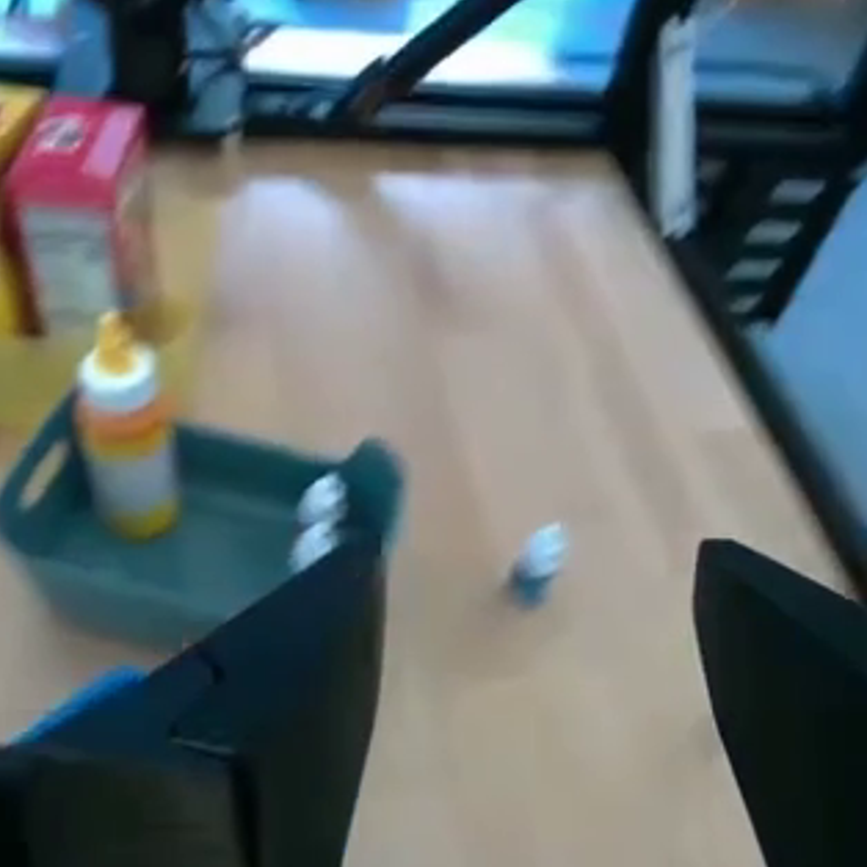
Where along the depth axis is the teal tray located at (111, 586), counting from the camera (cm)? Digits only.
33.5
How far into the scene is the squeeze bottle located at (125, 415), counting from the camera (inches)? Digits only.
14.0
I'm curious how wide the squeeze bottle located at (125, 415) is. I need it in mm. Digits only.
37
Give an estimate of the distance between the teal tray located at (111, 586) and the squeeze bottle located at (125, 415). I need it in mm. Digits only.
68
